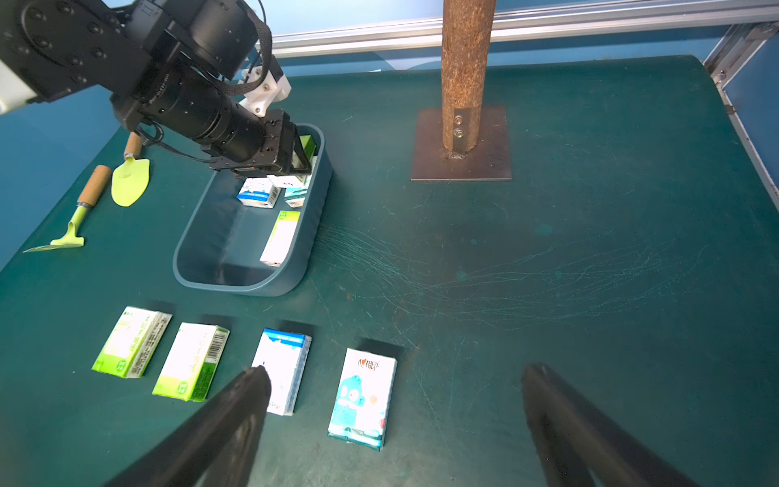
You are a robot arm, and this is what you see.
**Question:** Identify the one closer to the camera: the light-blue cartoon packet at (257, 191) or the storage box at (249, 291).
**Answer:** The storage box

**Question:** For this photo, is the white-and-blue packet at (282, 371) or the thin square brown plate at (461, 164) closer to the camera?
**Answer:** The white-and-blue packet

**Question:** How do the desk at (547, 253) and the blue figure packet at (363, 398) compare, which is closer to the camera?
**Answer:** The blue figure packet

